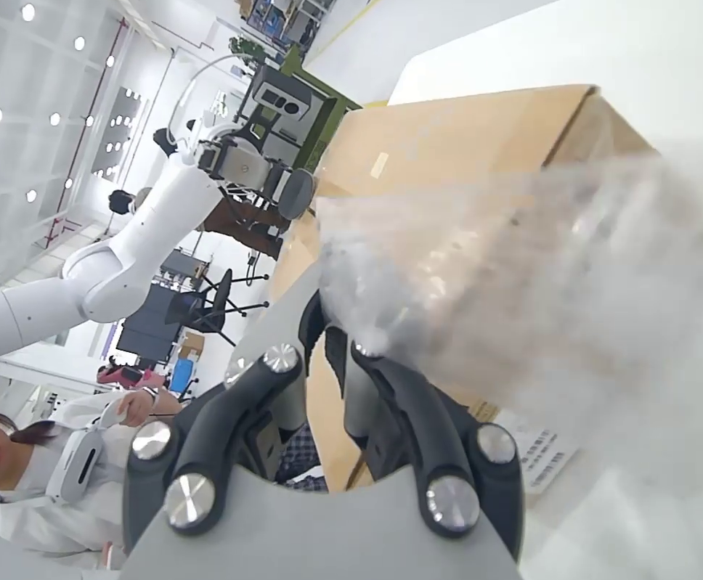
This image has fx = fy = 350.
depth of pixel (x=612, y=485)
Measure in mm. 222 mm
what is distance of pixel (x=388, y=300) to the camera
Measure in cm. 9.5 cm
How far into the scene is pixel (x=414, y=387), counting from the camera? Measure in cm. 8.2 cm
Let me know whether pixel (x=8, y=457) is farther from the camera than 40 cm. Yes
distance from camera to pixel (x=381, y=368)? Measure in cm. 8.7 cm
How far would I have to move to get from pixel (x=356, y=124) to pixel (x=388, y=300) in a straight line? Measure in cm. 30.2 cm
